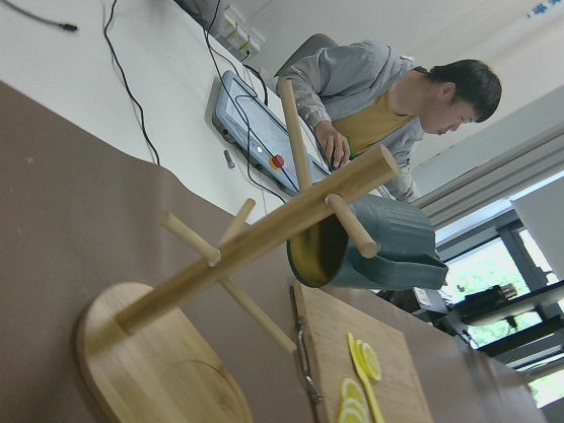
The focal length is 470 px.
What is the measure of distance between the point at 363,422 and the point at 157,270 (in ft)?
1.14

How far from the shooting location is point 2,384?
334 mm

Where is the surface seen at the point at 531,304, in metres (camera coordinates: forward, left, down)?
(1.288, -0.680, 0.255)

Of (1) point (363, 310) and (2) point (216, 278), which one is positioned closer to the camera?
(2) point (216, 278)

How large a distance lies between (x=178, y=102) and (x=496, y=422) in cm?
104.8

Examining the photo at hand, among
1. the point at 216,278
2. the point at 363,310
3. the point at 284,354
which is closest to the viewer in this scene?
the point at 216,278

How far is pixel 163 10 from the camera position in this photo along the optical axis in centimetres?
107.4

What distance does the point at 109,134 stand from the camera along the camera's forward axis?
2.376 ft

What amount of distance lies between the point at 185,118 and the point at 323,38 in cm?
104.5

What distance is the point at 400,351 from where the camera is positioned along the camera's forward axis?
87.6 centimetres

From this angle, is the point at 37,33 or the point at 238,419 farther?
the point at 37,33

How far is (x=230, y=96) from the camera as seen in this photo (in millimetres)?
1053

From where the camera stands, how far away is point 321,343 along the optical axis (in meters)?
0.67

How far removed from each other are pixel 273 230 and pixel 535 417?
150.3 centimetres

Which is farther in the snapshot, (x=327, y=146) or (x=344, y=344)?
(x=327, y=146)

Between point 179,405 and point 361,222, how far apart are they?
0.24 metres

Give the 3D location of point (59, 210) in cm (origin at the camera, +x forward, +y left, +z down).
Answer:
(44.7, 21.1, -0.1)

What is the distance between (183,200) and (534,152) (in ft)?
1.55

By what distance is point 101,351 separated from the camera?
39.8 centimetres

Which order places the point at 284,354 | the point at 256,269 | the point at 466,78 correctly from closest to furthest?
1. the point at 284,354
2. the point at 256,269
3. the point at 466,78

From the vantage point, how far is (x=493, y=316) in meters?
1.31

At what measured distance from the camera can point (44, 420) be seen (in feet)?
1.13

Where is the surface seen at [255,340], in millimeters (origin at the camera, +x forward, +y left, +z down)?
(583, 33, 159)
